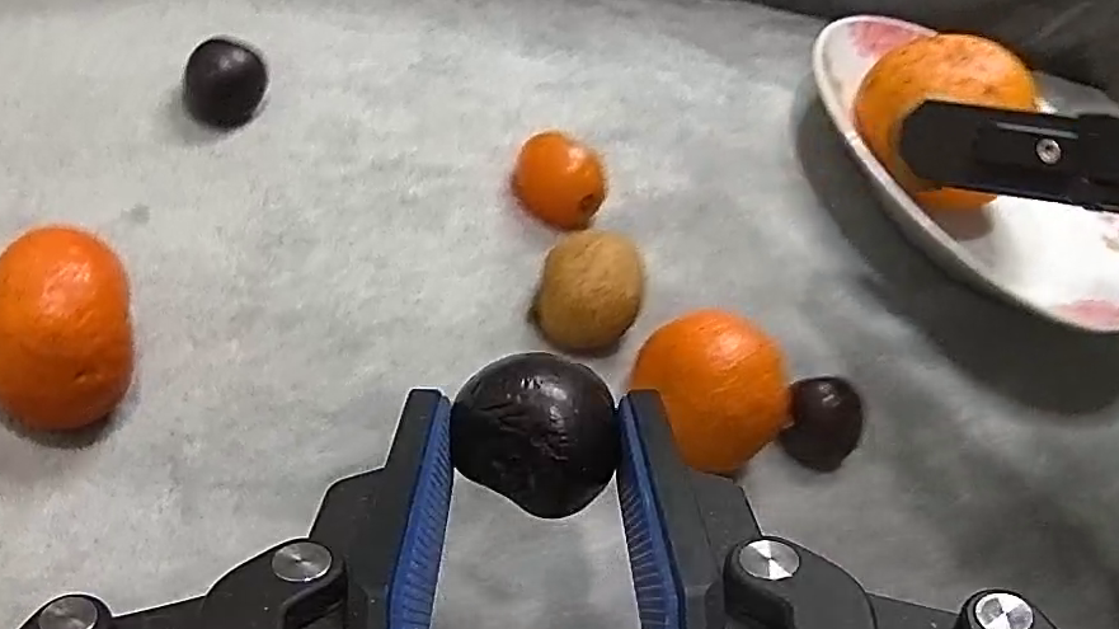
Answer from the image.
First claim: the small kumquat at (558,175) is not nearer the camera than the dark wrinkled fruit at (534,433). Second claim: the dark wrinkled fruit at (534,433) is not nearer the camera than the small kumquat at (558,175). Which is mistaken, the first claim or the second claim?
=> the second claim
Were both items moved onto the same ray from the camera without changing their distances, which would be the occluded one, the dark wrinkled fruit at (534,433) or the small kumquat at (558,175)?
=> the small kumquat
